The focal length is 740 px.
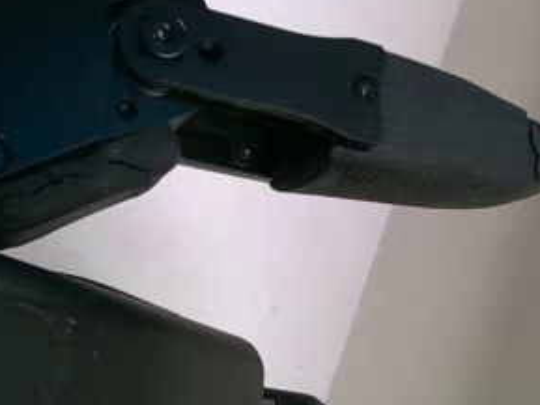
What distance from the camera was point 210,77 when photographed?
0.289 ft

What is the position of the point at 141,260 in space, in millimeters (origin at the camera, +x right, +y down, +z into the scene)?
(-58, 26, 330)

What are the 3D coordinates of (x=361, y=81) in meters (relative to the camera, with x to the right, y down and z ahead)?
(0.012, -0.017, 0.100)

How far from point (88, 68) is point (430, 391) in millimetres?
662

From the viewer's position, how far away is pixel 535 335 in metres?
0.726

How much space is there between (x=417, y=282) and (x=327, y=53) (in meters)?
0.645

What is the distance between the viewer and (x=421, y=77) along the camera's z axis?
10.6 cm

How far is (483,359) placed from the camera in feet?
2.333

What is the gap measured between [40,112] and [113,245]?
233mm

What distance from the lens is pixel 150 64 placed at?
8.4 cm

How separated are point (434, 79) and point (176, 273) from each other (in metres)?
0.270

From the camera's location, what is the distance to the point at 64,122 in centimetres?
8.1

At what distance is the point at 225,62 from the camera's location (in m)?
0.090

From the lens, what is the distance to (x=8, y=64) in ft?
0.258

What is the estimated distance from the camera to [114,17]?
86 mm

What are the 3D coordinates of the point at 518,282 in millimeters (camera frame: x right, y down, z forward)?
(241, 77, 742)
